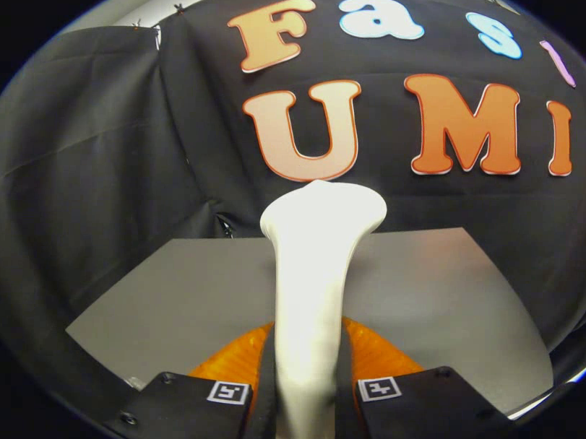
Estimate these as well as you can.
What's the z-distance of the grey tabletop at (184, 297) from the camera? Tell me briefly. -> Estimated at 10 inches.
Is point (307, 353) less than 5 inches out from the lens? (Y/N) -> Y.
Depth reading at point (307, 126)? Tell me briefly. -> Around 24 inches.
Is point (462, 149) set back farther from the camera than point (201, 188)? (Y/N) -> N.
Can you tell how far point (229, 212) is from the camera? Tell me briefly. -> 33 inches.
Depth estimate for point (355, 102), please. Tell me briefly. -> It's roughly 21 inches from the lens.
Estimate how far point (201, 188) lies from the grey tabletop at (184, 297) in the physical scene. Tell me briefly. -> That's roughly 24 inches.
